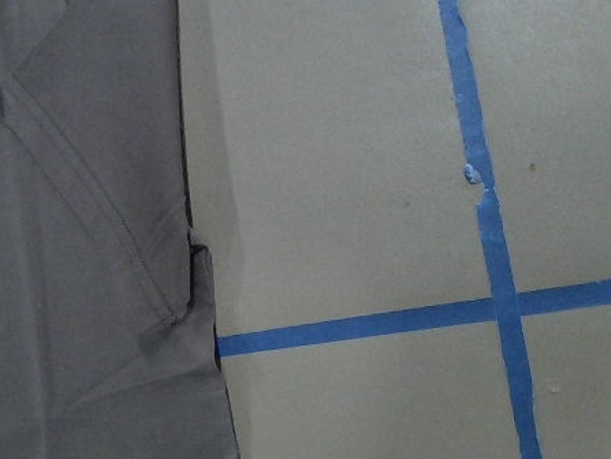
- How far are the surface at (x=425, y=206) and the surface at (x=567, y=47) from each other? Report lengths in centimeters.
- 9.0 centimeters
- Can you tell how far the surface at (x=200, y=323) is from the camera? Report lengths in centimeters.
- 30.7 centimeters
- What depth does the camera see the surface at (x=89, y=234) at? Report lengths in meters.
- 0.330 meters
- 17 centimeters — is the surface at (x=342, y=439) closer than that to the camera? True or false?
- False
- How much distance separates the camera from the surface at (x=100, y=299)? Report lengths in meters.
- 0.324 meters
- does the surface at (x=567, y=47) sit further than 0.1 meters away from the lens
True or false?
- True
